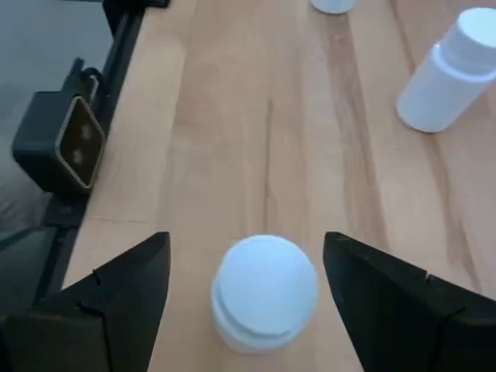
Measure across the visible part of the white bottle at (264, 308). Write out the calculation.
Real span ~ 4.3 cm
Opposite edges: (264, 235), (264, 351)
Span in the image = 351 - 235 = 116 px
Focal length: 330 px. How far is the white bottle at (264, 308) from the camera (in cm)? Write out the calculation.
Depth = focal length * real span / span in the image = 330 * 4.3 / 116 = 12.2 cm
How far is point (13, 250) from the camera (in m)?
0.956
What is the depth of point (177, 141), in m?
0.235
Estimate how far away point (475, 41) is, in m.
0.184
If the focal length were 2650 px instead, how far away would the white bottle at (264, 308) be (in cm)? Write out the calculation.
Depth = focal length * real span / span in the image = 2650 * 4.3 / 116 = 98.2 cm
